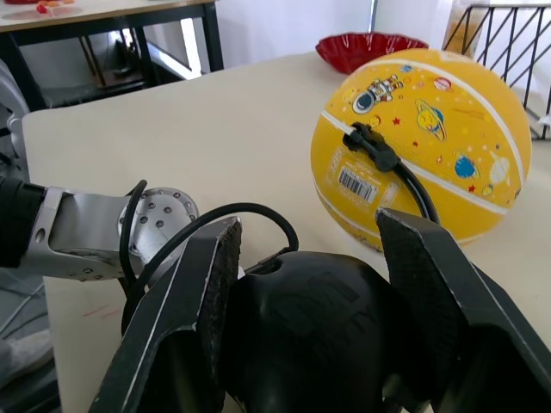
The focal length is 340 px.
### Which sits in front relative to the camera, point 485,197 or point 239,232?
point 239,232

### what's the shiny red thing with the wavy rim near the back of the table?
it looks like a shallow red dish or bowl.

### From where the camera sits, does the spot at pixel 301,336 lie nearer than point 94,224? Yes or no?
yes

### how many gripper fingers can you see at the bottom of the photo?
two fingers

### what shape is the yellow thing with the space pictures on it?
it's round.

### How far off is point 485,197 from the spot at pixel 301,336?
0.212 meters

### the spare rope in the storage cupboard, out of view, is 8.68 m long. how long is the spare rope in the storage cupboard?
8.68 m

